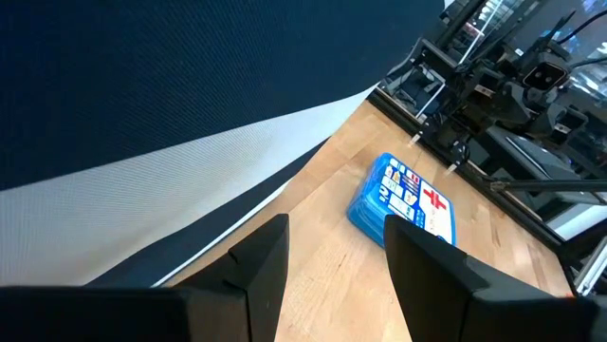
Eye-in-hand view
Depth reading at the point at (429, 234)? Answer: 8.8 centimeters
Is the point at (178, 304) out past 2 centimeters from the camera? Yes or no? Answer: yes
How far is the point at (178, 304) away from the point at (66, 311)? Answer: 1.4 centimeters
Check which of the point at (270, 269) and the point at (66, 311) is farther from the camera. Answer: the point at (270, 269)
